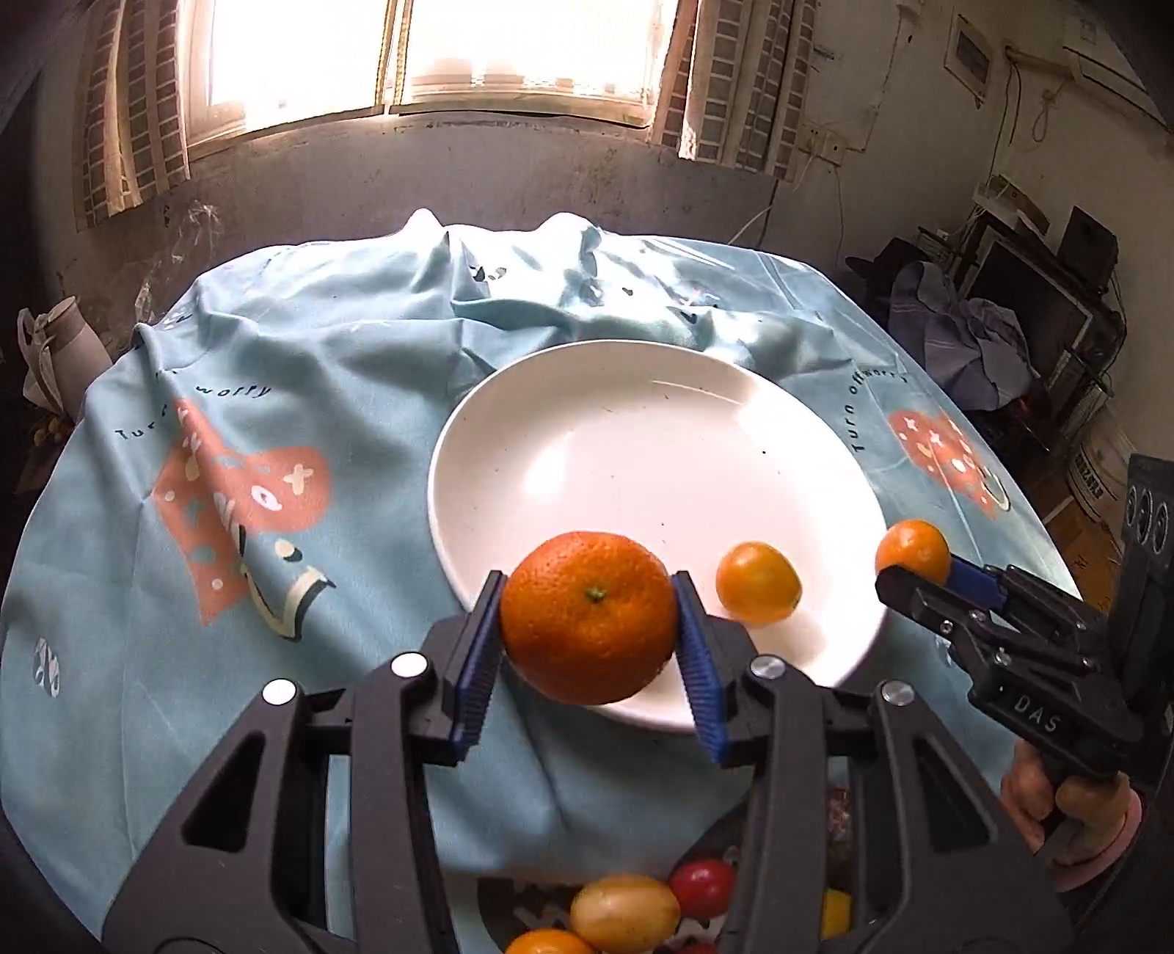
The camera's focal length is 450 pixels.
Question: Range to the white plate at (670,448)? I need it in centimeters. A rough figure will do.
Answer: ~28 cm

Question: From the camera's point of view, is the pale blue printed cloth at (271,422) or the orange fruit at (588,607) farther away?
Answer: the pale blue printed cloth

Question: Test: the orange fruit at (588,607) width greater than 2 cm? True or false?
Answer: true

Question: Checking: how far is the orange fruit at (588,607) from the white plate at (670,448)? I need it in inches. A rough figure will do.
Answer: ~8 in

